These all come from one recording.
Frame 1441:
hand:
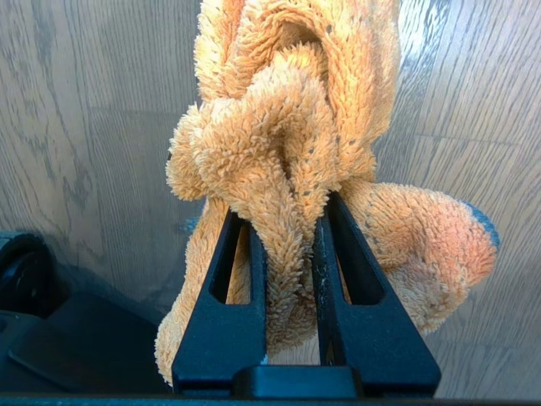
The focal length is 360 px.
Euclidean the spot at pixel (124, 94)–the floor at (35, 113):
11cm
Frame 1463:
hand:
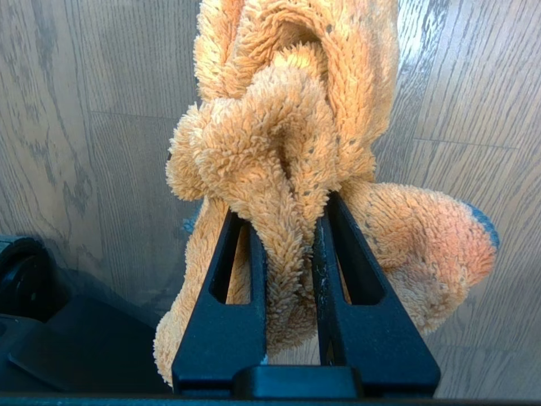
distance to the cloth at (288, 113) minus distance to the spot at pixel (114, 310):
-41cm
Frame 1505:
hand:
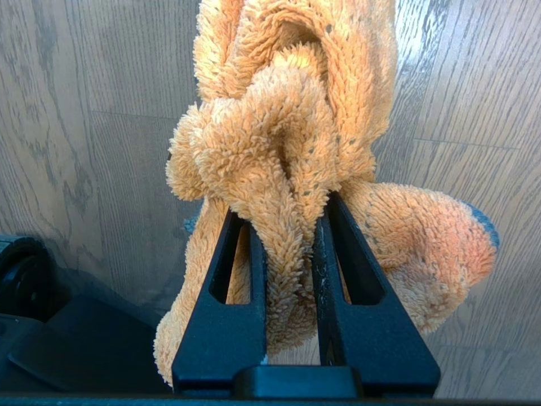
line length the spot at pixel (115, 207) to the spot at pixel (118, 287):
13cm
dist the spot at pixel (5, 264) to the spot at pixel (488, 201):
61cm
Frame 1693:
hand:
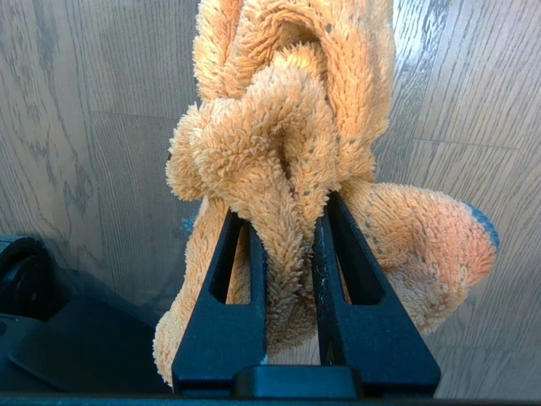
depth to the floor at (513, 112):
43cm
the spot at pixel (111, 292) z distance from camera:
53cm
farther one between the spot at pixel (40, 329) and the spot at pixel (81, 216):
the spot at pixel (81, 216)
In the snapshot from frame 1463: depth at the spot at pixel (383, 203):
11cm
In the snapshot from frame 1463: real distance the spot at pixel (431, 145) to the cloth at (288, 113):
41cm
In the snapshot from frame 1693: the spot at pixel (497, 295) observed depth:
53cm
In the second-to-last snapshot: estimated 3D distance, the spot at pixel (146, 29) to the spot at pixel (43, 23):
11cm
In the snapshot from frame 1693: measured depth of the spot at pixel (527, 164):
45cm
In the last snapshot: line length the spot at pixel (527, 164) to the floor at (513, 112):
7cm
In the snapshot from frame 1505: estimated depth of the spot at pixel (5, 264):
42cm
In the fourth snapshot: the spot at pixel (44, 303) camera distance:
49cm
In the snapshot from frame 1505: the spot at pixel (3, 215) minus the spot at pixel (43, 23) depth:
10cm
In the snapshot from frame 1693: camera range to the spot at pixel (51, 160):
45cm
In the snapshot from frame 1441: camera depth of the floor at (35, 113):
42cm
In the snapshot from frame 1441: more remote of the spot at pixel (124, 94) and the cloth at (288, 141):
the spot at pixel (124, 94)
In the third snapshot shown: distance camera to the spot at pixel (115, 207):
47cm
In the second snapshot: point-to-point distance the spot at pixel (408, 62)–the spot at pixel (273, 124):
38cm
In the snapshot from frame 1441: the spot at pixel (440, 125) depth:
43cm
